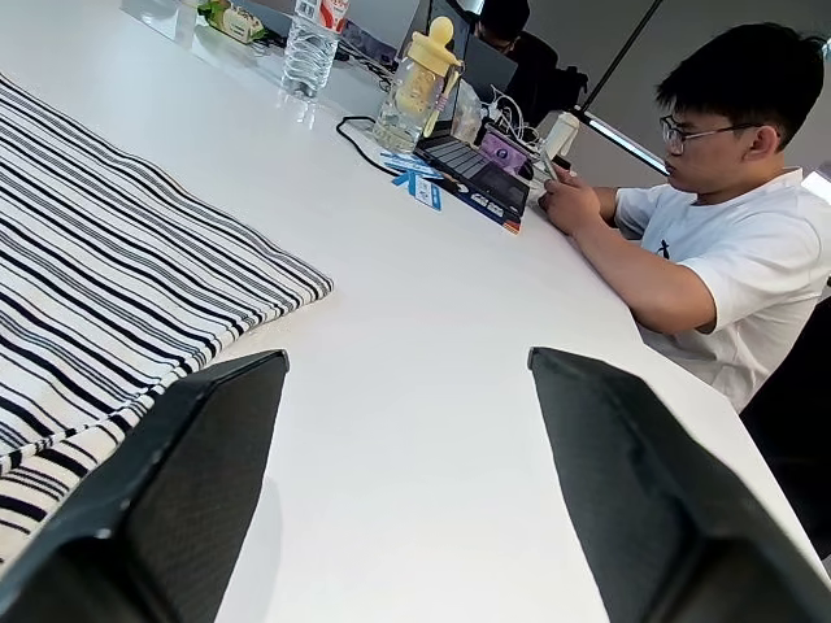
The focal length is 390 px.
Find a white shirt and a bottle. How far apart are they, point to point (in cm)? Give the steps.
White shirt: at (757, 247), depth ≈ 58.1 cm
Bottle: at (318, 20), depth ≈ 55.0 cm
Gap in the image plane ≈ 71.2 cm
Depth gap = 58.1 − 55.0 = 3.1 cm
Straight-line distance = √(gap in the image plane² + depth gap²) = √(71.2² + 3.1²) = 71.3 cm
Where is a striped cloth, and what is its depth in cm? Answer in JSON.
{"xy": [131, 279], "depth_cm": 20.8}
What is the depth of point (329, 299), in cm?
28.5
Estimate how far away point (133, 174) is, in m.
0.275
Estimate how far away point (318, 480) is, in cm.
18.6
